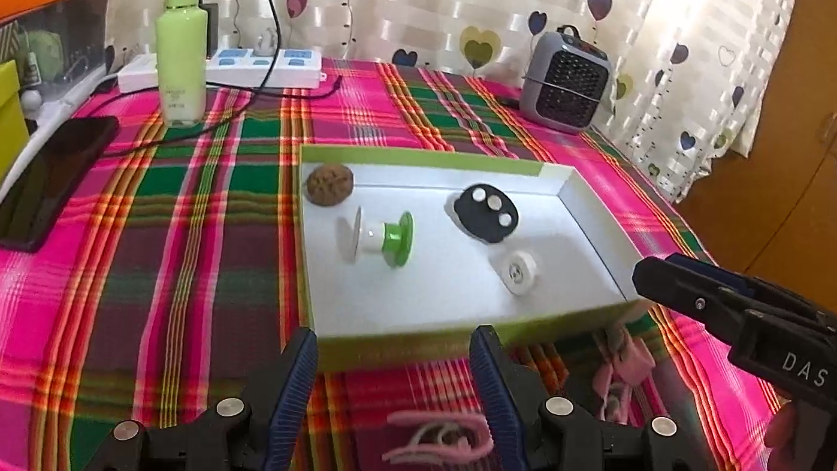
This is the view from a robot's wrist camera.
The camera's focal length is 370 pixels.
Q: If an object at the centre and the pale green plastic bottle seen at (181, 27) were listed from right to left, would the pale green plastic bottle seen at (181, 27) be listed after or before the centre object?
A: after
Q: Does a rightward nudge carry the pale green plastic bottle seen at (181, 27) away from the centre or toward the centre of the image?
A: toward the centre
